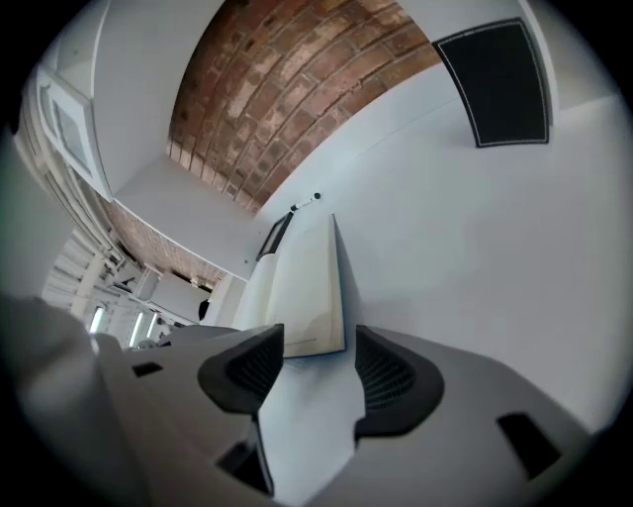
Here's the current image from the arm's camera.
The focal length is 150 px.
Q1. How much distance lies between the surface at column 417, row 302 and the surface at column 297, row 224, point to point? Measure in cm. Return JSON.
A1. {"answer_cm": 32.4}

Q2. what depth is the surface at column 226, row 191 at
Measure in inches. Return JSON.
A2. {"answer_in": 21.6}

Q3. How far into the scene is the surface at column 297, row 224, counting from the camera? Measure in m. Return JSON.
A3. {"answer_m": 0.371}

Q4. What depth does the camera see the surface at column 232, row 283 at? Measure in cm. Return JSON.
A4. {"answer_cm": 90.8}

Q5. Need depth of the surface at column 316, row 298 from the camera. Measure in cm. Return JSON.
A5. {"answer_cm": 14.3}

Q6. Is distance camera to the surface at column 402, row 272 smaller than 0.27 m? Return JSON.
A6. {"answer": true}

